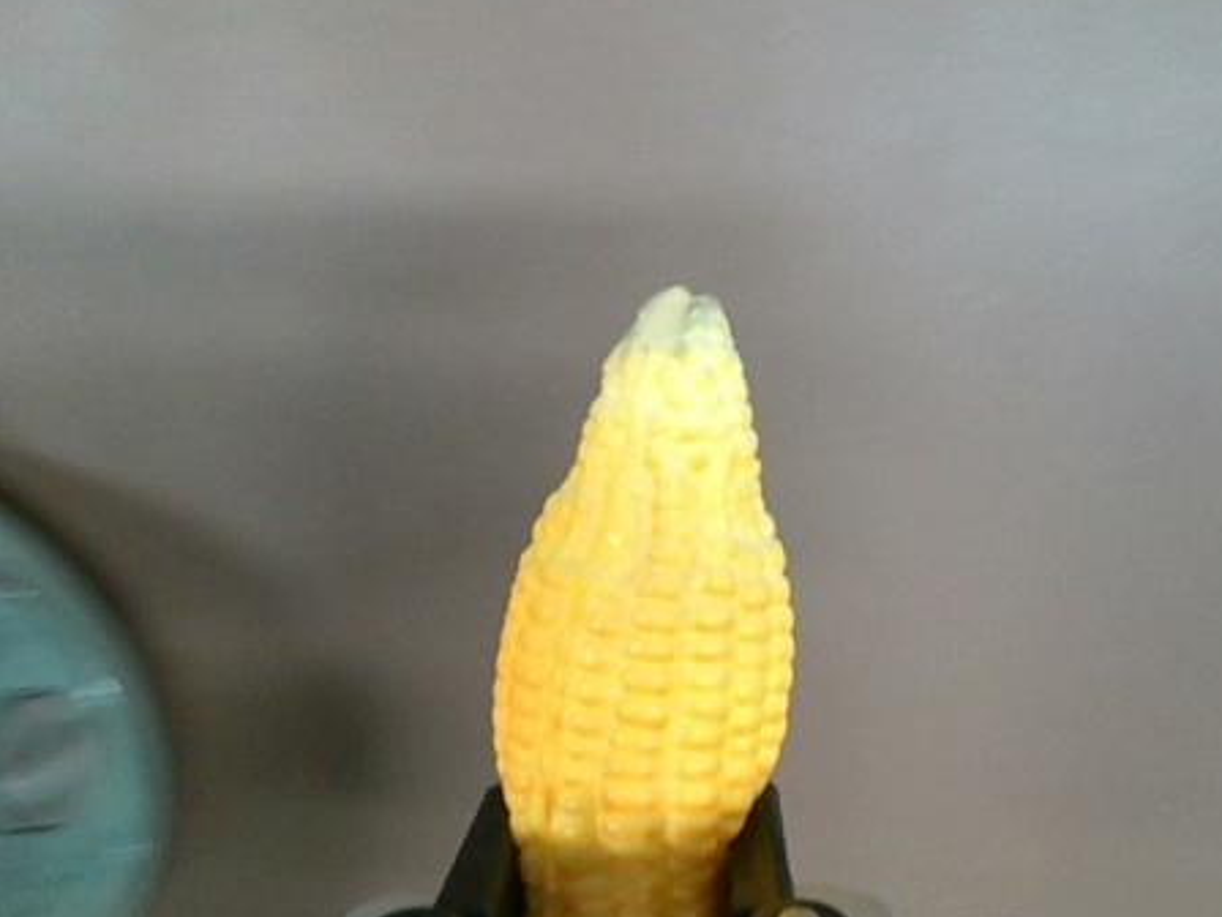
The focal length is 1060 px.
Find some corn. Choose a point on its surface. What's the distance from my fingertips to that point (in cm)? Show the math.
Where the fingertips would meet: pixel (632, 833), depth ≈ 16.4 cm
Corn: pixel (645, 670), depth ≈ 13.2 cm
Forward = object depth - fingertip depth = 13.2 - 16.4 = -3.2 cm
Right of the fingertips ≈ 0.4 cm
Down from the fingertips ≈ -3.2 cm
Total distance = √(forward² + right² + down²) = √((-3.2)² + 0.4² + (-3.2)²) = 4.5 cm
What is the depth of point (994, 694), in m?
0.372
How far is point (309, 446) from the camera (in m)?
0.365
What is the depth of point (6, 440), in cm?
37.2
